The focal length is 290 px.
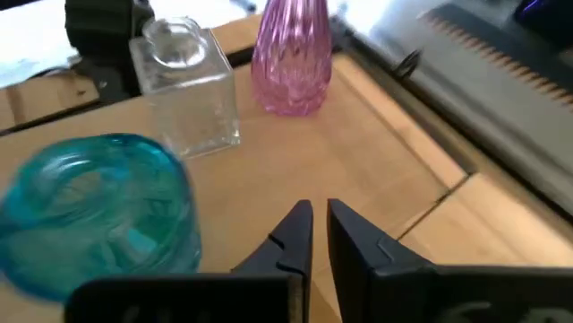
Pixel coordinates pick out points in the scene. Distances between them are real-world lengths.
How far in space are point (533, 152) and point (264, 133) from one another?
42.3 centimetres

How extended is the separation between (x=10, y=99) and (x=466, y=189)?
664 millimetres

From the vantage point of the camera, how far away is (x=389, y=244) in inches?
2.73

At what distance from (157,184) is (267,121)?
133 millimetres

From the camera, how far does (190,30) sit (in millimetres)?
164

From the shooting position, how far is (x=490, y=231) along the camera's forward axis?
1.185 feet

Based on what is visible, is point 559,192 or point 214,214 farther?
point 559,192

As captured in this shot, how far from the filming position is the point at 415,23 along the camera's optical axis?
583 mm

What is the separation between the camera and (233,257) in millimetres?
179

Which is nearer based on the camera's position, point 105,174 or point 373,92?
point 105,174

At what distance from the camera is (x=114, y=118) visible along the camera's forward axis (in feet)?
0.76

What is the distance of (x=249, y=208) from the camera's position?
0.20 meters

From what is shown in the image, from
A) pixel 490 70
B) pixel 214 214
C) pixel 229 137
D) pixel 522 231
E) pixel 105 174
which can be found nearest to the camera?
pixel 105 174

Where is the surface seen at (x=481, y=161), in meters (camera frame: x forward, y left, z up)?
(0.422, -0.277, 0.000)

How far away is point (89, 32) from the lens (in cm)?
28.2

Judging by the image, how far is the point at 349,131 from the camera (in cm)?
24.2

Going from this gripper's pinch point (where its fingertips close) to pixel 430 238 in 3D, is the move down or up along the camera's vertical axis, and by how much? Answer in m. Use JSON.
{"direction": "down", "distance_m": 0.075}

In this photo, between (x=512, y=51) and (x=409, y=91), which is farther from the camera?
(x=512, y=51)

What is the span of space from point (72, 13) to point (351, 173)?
1.009 ft

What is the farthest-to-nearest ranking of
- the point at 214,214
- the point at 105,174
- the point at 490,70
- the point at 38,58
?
the point at 490,70 → the point at 38,58 → the point at 214,214 → the point at 105,174

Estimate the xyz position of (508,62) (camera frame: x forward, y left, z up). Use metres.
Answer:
(0.540, -0.406, 0.186)

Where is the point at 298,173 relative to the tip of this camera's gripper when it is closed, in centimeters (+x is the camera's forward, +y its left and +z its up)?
(10.7, 0.6, 0.9)

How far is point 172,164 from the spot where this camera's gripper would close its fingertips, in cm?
6.6

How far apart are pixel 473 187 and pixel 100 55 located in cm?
48.3

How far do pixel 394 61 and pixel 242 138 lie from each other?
38.4 centimetres

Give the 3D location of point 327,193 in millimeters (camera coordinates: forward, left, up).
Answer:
(209, -25, -23)

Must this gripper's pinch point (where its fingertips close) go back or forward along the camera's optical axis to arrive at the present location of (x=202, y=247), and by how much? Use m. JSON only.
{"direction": "forward", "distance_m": 0.072}
